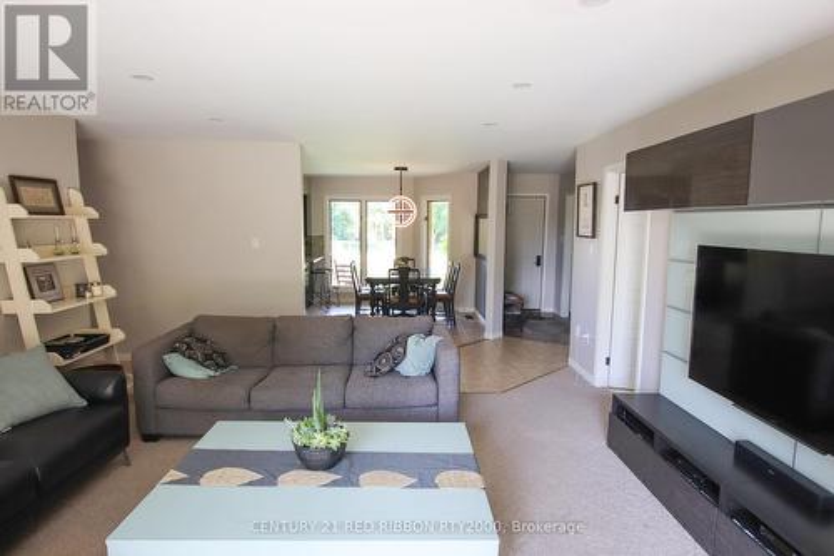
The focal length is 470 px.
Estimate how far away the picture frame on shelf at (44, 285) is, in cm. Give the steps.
Opposite edges: (40, 263), (49, 302)
Real size ~ 29.1 cm
Apparent size = sqrt((49 - 40)**2 + (302 - 263)**2) = 40 px
Depth = focal length * real size / apparent size = 470 * 29.1 / 40 = 341.9 cm
